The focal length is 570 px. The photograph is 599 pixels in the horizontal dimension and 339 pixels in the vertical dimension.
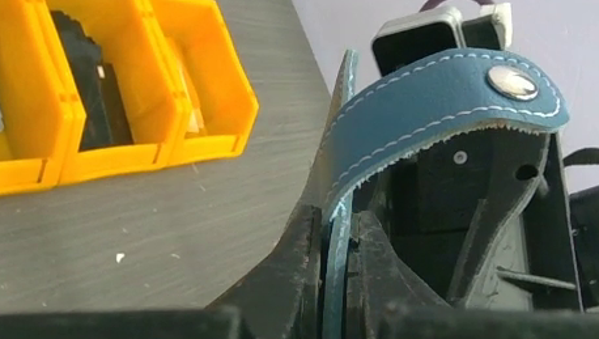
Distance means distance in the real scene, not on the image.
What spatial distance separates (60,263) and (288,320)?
0.456m

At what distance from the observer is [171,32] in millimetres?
656

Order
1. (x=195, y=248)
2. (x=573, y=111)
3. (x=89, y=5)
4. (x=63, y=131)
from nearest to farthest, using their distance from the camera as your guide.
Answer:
(x=63, y=131), (x=89, y=5), (x=195, y=248), (x=573, y=111)

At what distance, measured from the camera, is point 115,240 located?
534 millimetres

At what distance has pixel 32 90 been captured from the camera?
459 millimetres

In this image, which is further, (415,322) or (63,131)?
(63,131)

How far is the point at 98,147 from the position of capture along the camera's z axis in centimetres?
50.8

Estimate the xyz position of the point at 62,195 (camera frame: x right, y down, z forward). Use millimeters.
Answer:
(-206, 22, 509)

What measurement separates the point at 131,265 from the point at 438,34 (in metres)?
0.390

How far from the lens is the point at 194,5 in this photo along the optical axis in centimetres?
63.4

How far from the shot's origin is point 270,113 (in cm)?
80.7

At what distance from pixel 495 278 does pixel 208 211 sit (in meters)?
0.487

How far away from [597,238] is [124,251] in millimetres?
409

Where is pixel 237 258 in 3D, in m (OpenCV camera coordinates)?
(-0.069, 0.100, 0.648)

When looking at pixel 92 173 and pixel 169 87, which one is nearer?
pixel 92 173

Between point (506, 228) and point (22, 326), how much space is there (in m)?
0.167

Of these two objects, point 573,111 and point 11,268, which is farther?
point 573,111

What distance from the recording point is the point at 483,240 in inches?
6.93

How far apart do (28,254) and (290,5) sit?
66.1 centimetres

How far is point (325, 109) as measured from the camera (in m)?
0.942

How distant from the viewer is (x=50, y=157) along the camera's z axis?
1.491 ft

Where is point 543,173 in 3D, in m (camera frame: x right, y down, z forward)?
(0.095, 0.002, 0.214)

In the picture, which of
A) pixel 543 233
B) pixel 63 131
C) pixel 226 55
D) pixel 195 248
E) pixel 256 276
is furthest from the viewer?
pixel 226 55
